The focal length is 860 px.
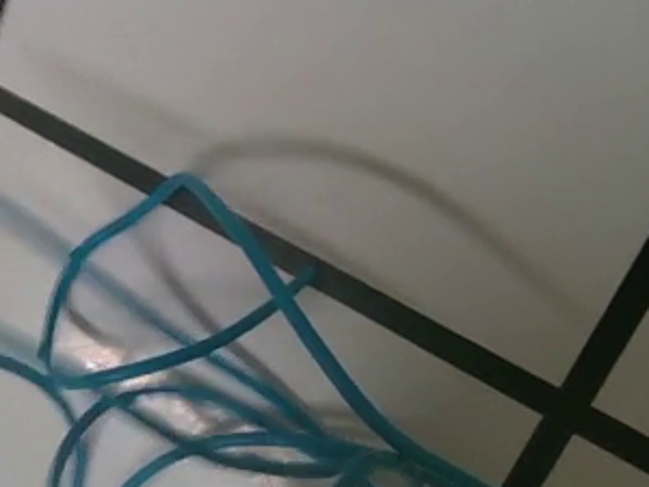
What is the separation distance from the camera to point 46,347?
13.0cm

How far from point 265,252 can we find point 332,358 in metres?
0.017

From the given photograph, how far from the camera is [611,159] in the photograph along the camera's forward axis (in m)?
0.102

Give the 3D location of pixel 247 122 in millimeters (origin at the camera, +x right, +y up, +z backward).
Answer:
(-11, 16, -116)

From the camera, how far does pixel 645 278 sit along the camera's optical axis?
0.102 meters

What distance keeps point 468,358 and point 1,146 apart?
7.8 cm

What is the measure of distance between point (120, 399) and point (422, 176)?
5.6 cm

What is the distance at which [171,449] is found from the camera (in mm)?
124

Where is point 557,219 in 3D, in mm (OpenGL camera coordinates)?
(27, 3, -105)

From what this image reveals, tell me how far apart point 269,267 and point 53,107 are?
0.139 feet

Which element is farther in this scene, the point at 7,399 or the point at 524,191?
the point at 7,399

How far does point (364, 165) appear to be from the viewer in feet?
0.366

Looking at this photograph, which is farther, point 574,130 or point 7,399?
point 7,399

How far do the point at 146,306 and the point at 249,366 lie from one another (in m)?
0.018

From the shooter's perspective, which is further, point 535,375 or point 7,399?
point 7,399

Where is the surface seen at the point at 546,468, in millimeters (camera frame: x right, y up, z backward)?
(27, -28, -107)

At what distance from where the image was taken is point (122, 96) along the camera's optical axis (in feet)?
0.401

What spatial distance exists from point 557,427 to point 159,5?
77 mm

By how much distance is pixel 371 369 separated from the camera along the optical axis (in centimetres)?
11.3

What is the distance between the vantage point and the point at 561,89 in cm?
10.4

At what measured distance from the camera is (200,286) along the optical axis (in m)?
0.121
